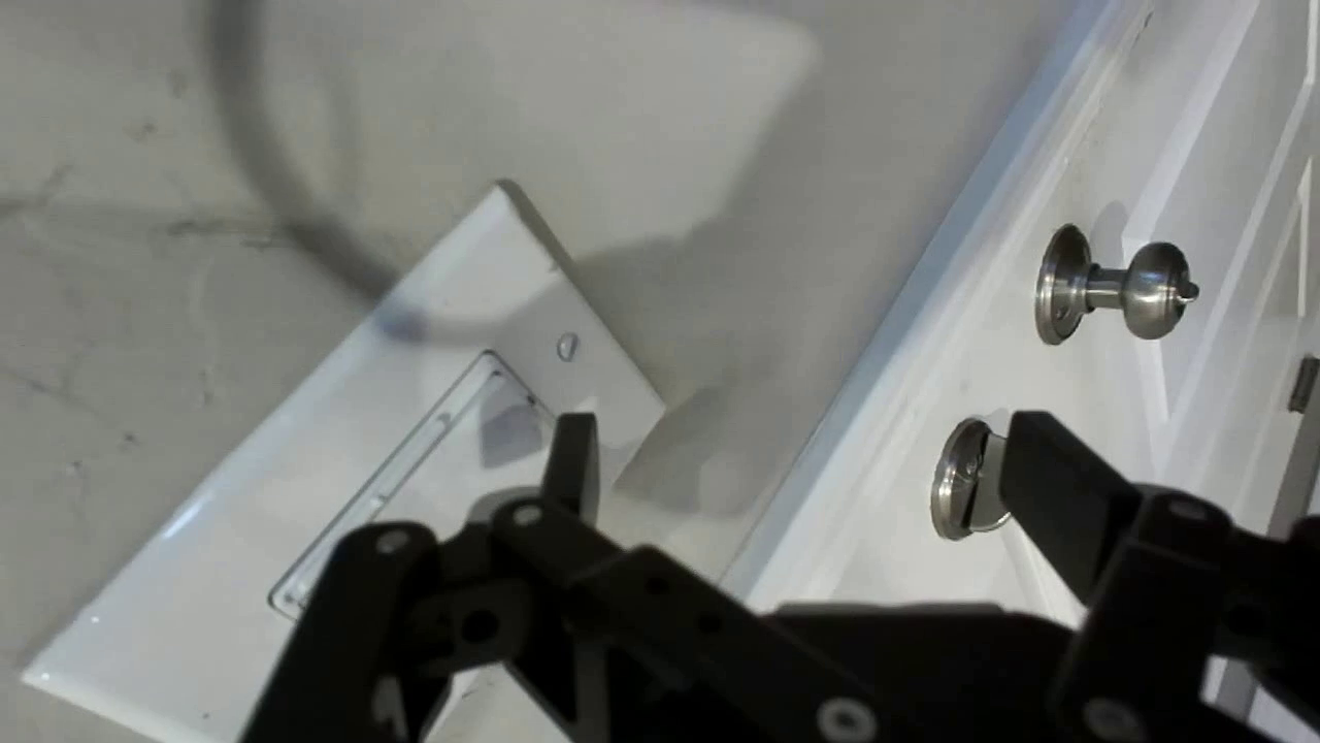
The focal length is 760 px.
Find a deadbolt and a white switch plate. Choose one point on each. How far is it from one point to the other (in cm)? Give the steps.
Deadbolt: at (969, 509), depth ≈ 37.4 cm
White switch plate: at (405, 431), depth ≈ 15.9 cm
Gap in the image plane ≈ 21.2 cm
Depth gap = 37.4 - 15.9 = 21.5 cm
Total distance = √(gap in the image plane² + depth gap²) = √(21.2² + 21.5²) = 30.2 cm
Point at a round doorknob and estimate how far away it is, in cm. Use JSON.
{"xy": [1148, 290], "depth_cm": 39.2}
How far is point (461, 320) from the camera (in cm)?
16.4
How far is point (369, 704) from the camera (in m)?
0.080
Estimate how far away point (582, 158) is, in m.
0.186
